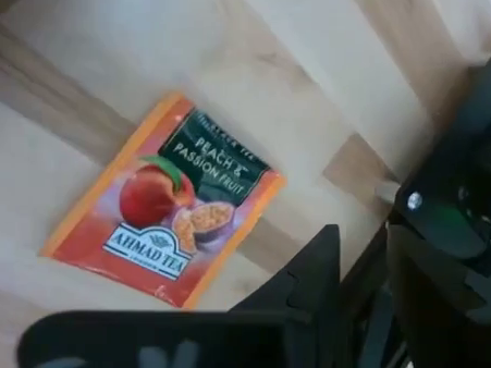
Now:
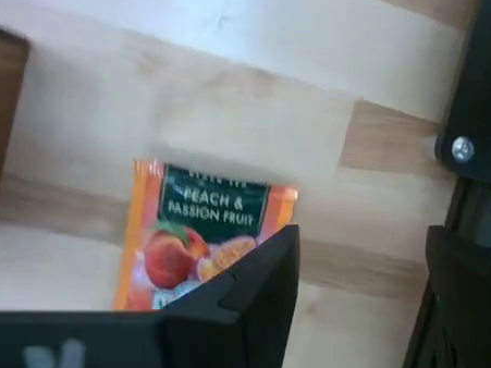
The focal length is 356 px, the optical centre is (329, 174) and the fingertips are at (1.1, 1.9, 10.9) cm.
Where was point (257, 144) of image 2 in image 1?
[271, 127]
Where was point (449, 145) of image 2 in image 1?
[407, 195]
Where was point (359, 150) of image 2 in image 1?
[339, 169]
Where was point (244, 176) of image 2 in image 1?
[251, 149]
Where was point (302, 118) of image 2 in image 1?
[314, 124]
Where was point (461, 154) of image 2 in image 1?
[412, 203]
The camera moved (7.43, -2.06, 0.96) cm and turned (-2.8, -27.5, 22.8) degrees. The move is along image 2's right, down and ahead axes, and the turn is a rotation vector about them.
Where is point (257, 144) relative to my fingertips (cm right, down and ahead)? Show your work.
Same point in image 1: (271, 127)
Lens distortion: small
Without the rotation = (271, 127) rotated by (2.8, 27.5, -22.8) degrees = (423, 100)
Parallax in x = 423 - 257 = 166 px
Pixels from centre = 423 - 329 = 94 px
Depth = (focal length · move right - pixels from centre · move ahead) / parallax = (356 · 7.43 - 94 · 0.96) / 166 = (2645.08 - 90.24) / 166 = 2554.84 / 166 = 15.4 cm
Right of the camera = (x - centre x) · depth / focal length = (257 - 329) · 15.4 / 356 = -3.1 cm
Down from the camera = (y - centre y) · depth / focal length = (144 - 174) · 15.4 / 356 = -1.3 cm
Offset = (right, down, depth) - fingertips = (-3.1, -1.3, 15.4) - (1.1, 1.9, 10.9) = (-4.2, -3.2, 4.5) cm
If I closed now, would that point be between the fingertips? no
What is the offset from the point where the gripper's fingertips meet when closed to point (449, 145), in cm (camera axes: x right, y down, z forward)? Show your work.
Same point in image 1: (407, 195)
Lens distortion: small
Without the rotation = (407, 195) rotated by (2.8, 27.5, -22.8) degrees = (620, 100)
Parallax in x = 620 - 449 = 171 px
Pixels from centre = 620 - 329 = 291 px
Depth = (focal length · move right - pixels from centre · move ahead) / parallax = (356 · 7.43 - 291 · 0.96) / 171 = (2645.08 - 279.36) / 171 = 2365.72 / 171 = 13.8 cm
Right of the camera = (x - centre x) · depth / focal length = (449 - 329) · 13.8 / 356 = 4.7 cm
Down from the camera = (y - centre y) · depth / focal length = (145 - 174) · 13.8 / 356 = -1.1 cm
Offset = (right, down, depth) - fingertips = (4.7, -1.1, 13.8) - (1.1, 1.9, 10.9) = (3.6, -3.0, 2.9) cm
If I closed now, would that point be between the fingertips? no
